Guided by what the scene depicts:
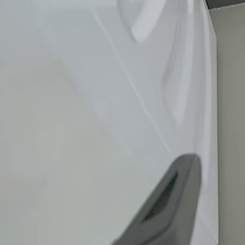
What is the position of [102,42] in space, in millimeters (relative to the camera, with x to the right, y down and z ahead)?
(-11, -50, 287)

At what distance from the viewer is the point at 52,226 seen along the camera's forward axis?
374 mm

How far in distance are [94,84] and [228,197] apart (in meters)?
0.347

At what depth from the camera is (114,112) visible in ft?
0.937

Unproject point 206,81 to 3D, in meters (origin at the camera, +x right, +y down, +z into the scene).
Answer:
(0.120, -0.063, 0.631)

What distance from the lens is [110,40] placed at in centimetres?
30.3

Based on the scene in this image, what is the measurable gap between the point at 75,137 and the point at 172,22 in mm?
252

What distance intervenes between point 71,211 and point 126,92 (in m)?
0.109

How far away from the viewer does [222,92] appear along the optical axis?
0.705 meters

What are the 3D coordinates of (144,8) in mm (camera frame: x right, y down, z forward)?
(20, -102, 394)

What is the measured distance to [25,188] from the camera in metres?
0.335

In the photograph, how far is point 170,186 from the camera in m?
0.101

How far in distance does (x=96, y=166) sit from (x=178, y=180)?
20.9 centimetres

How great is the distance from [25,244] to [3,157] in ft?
0.403

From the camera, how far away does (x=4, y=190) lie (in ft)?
1.112

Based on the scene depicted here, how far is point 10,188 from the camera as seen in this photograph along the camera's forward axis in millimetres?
337

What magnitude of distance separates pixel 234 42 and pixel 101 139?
1.871 ft

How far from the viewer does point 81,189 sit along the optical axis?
13.01 inches
